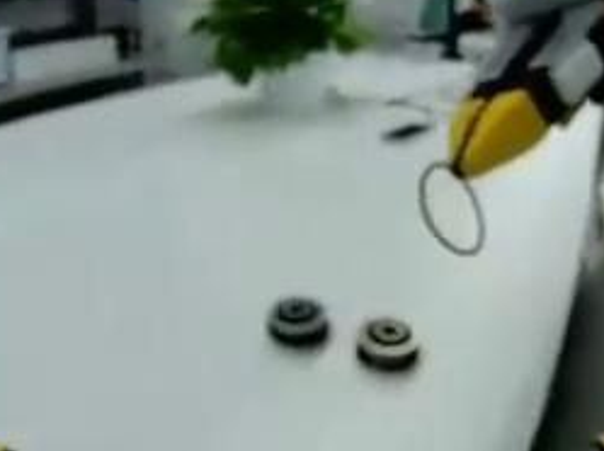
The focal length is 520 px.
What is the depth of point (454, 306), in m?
0.390
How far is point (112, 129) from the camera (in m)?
0.969
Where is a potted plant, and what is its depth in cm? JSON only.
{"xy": [270, 23], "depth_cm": 93.4}
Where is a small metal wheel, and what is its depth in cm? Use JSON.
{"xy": [389, 350], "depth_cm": 31.6}
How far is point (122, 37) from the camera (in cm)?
292.9
